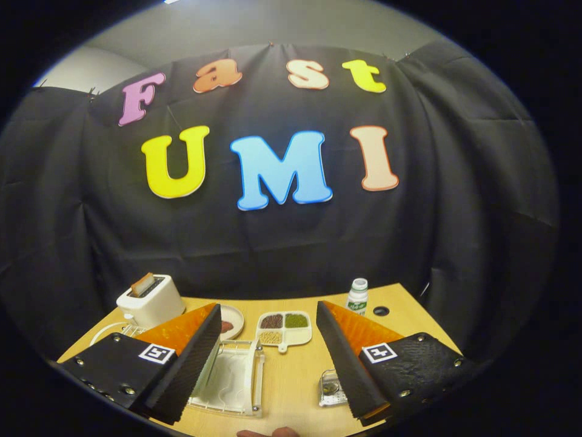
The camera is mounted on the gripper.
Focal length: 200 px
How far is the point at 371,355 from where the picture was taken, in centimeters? 6
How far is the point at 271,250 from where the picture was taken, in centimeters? 73
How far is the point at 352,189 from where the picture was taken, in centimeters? 72
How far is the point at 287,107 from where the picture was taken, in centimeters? 65
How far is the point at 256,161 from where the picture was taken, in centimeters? 68
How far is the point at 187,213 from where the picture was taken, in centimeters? 68
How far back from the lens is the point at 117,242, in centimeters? 63
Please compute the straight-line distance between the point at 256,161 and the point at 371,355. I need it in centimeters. 70
